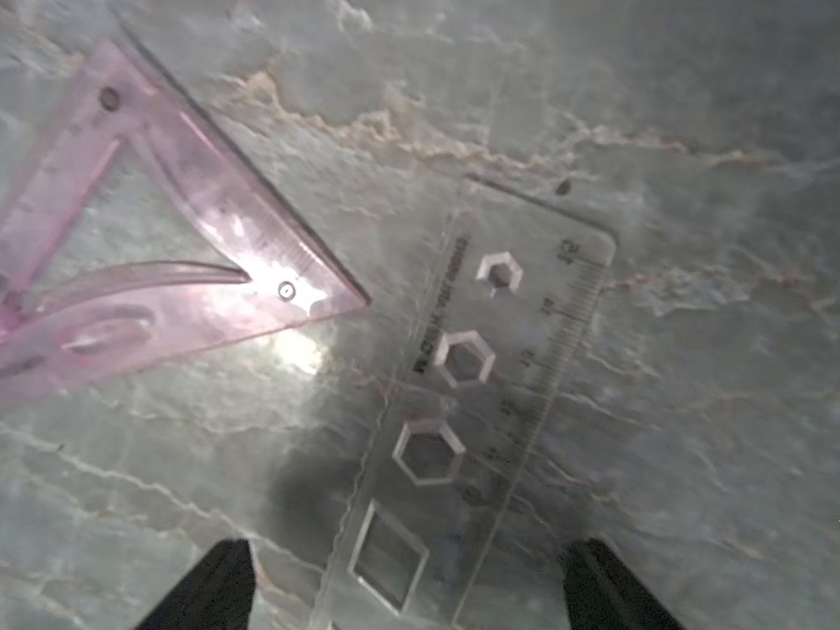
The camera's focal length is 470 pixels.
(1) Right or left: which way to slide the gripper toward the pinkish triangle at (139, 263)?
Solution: Left, that's it.
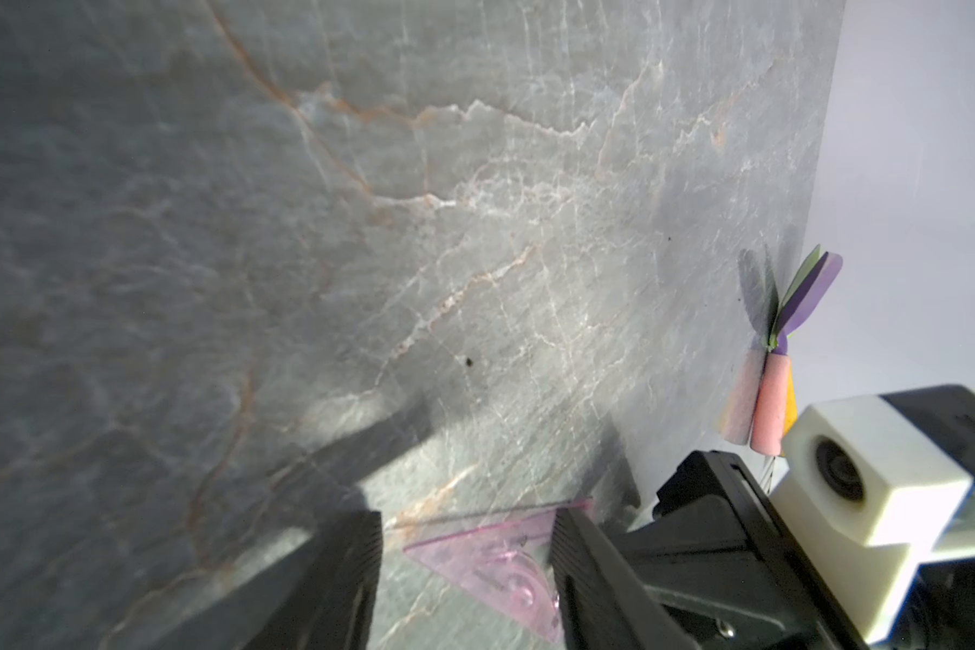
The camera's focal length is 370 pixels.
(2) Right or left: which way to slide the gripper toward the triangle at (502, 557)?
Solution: Right, that's it.
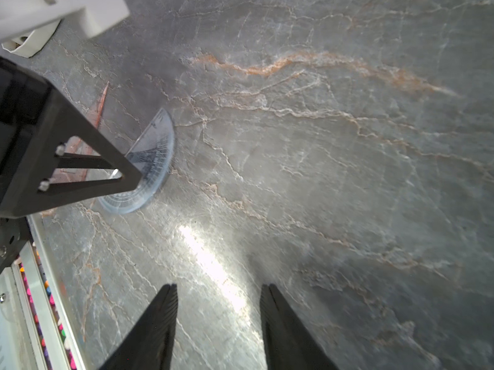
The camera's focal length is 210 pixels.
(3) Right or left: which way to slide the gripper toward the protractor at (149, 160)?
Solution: Left, that's it.
